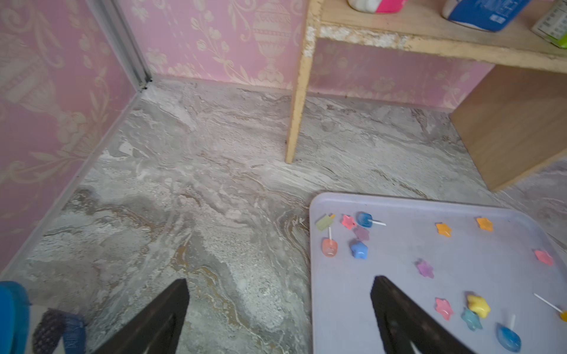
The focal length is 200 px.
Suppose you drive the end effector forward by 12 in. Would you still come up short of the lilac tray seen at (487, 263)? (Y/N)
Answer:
N
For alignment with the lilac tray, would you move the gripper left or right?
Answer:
right
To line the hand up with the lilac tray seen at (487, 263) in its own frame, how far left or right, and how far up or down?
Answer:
right by 11.9 in, down by 6.0 in
